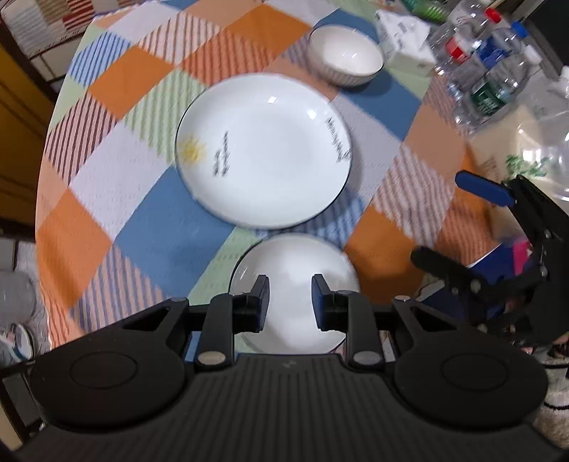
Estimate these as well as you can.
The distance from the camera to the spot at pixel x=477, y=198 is 38.2 centimetres.
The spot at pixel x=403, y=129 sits 38.5 centimetres from the camera.
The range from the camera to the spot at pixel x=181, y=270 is 29.3 centimetres.
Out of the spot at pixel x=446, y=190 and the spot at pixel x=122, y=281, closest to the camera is the spot at pixel x=122, y=281.
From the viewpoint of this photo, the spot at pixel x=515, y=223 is 31.2 centimetres away.
